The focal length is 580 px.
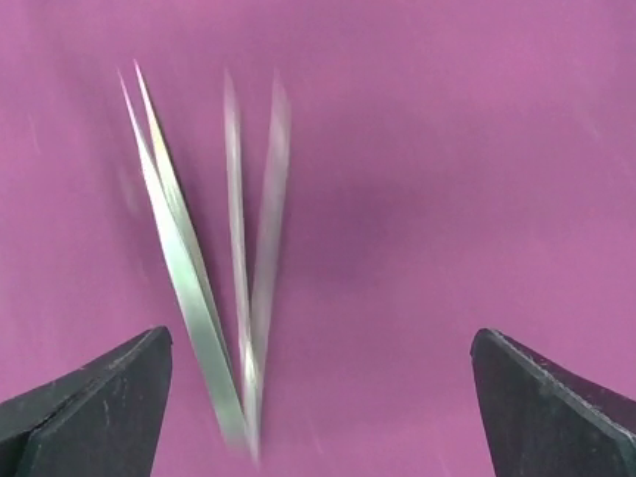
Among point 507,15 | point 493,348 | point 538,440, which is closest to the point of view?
point 538,440

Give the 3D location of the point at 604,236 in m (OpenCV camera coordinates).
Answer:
(0.099, -0.001, 0.198)

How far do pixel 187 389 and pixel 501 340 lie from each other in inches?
4.94

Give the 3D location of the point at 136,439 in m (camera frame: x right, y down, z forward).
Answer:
(-0.038, 0.042, 0.119)

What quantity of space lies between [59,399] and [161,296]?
10.7 cm

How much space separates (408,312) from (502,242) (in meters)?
0.040

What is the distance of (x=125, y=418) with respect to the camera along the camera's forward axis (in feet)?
0.371

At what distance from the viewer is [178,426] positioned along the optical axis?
214 mm

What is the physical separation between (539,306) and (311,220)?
0.286ft

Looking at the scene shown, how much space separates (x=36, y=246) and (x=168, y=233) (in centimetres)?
4.6

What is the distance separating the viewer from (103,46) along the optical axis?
178mm

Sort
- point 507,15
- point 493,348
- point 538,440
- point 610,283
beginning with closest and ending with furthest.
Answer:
1. point 538,440
2. point 493,348
3. point 507,15
4. point 610,283

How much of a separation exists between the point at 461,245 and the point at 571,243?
3.9cm

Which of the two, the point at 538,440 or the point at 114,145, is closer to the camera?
the point at 538,440

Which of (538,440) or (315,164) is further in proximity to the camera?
(315,164)

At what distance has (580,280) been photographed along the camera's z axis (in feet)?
0.661

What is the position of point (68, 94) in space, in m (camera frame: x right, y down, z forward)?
(-0.077, -0.044, 0.182)

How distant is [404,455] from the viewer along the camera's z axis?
0.219m

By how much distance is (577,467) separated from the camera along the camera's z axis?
0.085 metres

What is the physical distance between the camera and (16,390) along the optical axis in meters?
0.210

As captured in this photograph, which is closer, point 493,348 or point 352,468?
point 493,348

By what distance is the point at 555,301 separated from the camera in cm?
20.3

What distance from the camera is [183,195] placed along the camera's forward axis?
7.52 inches
